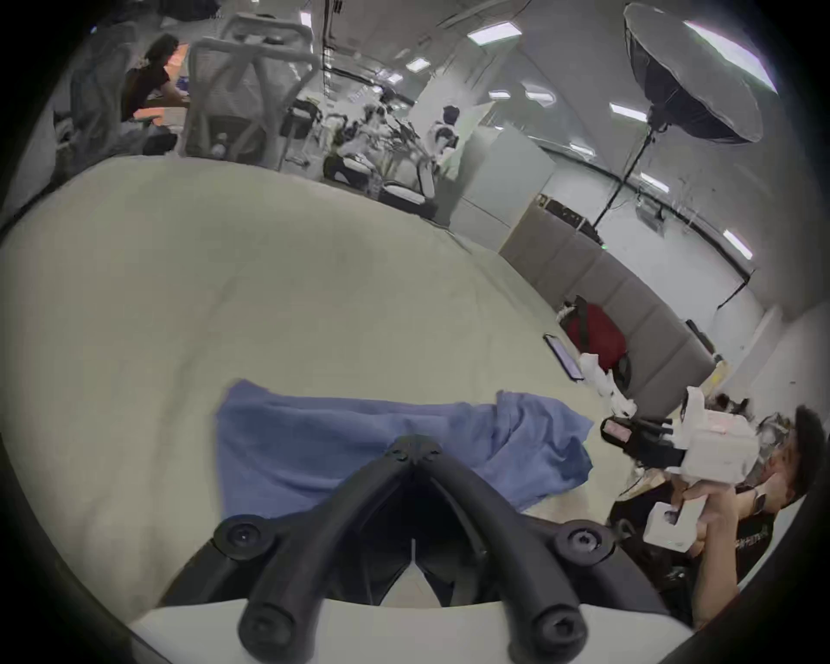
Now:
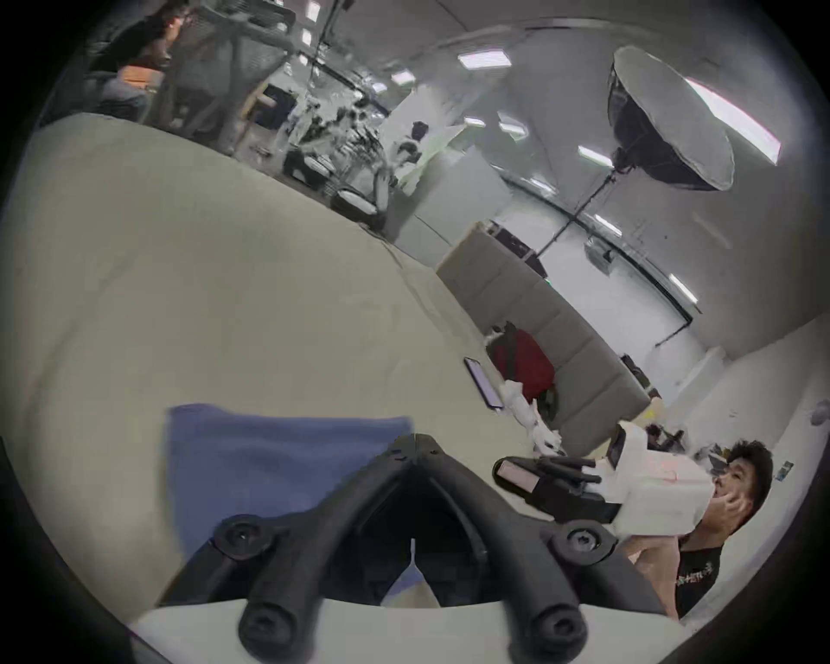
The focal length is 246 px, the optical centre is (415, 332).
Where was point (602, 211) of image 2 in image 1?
[648, 170]
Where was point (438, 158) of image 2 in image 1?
[474, 139]
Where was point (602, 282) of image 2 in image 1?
[658, 243]
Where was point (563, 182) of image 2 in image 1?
[601, 143]
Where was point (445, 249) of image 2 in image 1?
[503, 229]
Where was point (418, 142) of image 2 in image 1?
[452, 126]
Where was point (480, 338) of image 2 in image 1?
[553, 314]
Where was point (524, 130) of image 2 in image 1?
[551, 96]
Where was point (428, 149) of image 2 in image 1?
[463, 131]
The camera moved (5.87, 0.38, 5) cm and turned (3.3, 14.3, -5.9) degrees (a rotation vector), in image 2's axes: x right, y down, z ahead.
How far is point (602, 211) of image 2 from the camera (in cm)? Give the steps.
Same point in image 1: (648, 170)
Lens distortion: too large to triangulate
Depth ≈ 490.7 cm
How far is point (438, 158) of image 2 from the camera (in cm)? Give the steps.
Same point in image 1: (474, 139)
Lens distortion: too large to triangulate
Depth ≈ 296.3 cm
